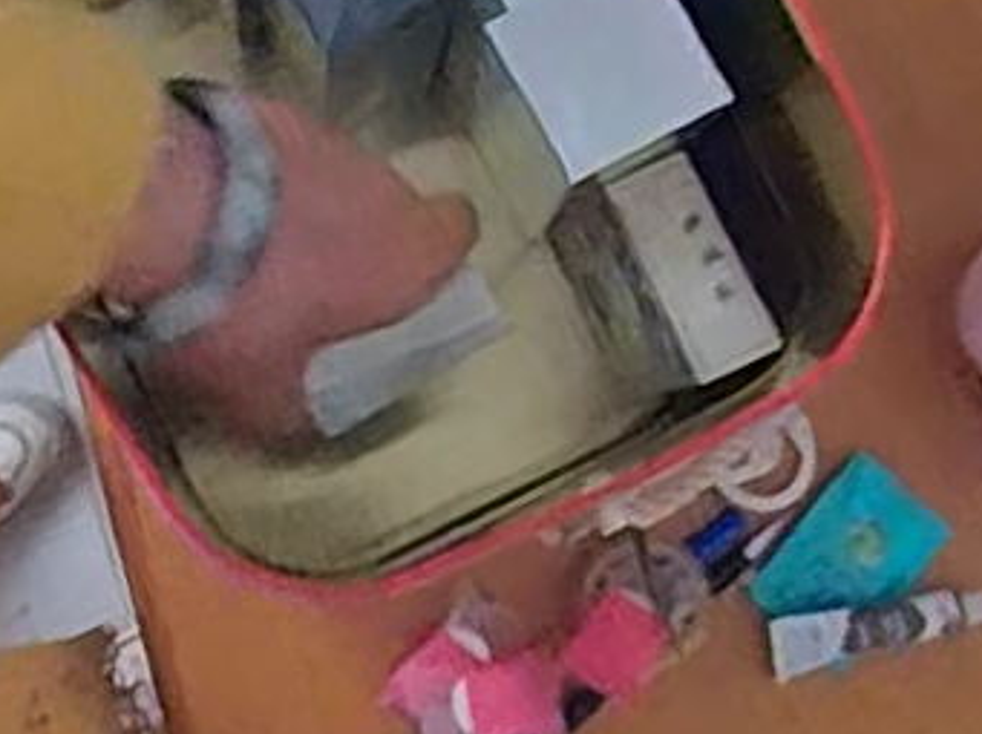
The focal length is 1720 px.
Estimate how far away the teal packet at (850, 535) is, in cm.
64.3
